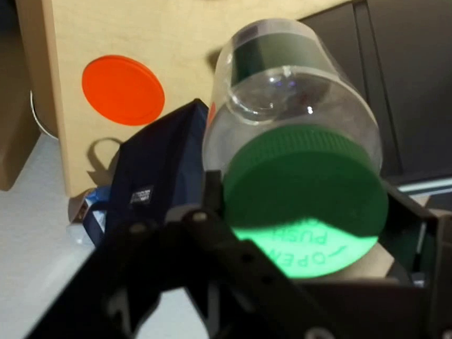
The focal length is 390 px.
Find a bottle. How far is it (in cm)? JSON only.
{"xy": [294, 148], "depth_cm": 13.2}
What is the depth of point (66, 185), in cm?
96.9
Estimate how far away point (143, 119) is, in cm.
75.1
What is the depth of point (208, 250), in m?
0.101
